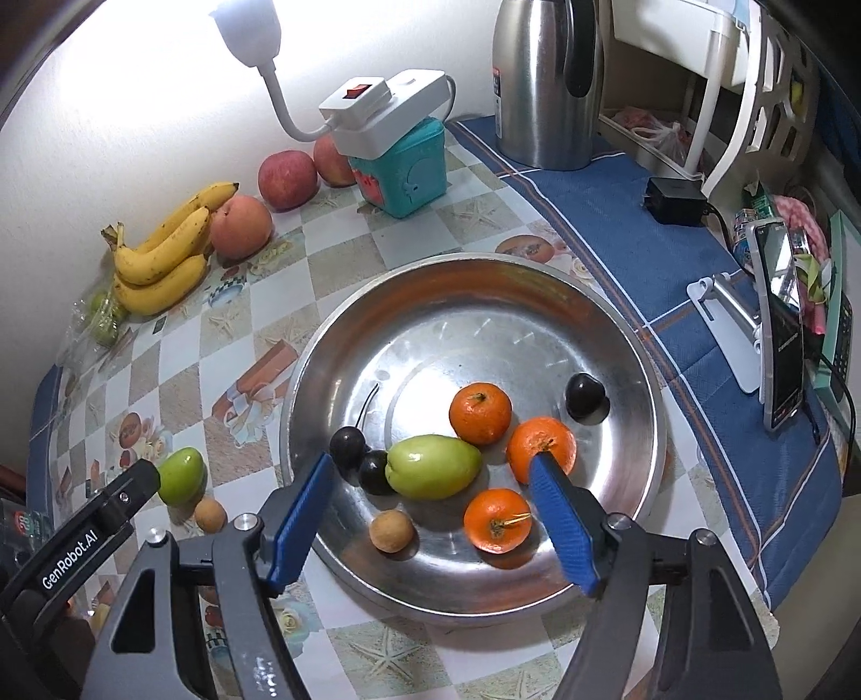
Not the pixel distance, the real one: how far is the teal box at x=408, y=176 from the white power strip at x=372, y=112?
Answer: 78 millimetres
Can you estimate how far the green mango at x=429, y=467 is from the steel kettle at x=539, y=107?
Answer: 365 millimetres
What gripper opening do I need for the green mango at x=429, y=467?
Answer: 35 millimetres
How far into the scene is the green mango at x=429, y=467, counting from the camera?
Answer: 166 millimetres
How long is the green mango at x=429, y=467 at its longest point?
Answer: 52 millimetres
